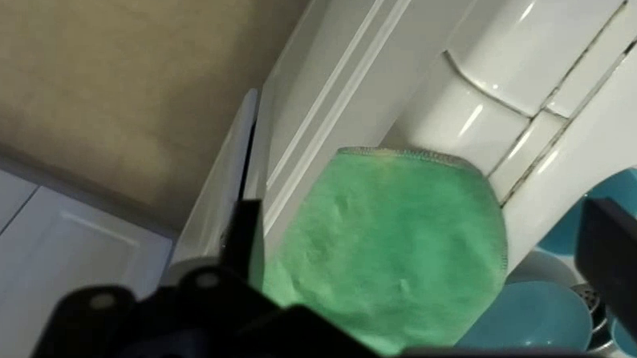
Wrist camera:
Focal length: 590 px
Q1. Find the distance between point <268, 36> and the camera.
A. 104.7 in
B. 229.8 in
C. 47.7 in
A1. C.

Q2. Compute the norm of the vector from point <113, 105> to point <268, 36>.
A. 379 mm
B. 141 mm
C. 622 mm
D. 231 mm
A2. A.

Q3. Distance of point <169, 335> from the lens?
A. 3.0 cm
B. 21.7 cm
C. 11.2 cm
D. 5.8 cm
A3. C.

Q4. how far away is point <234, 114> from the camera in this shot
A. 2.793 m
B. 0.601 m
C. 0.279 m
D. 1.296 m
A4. D.

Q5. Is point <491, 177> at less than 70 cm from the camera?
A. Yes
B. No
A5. A.

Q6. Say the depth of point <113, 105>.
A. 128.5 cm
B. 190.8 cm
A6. A.

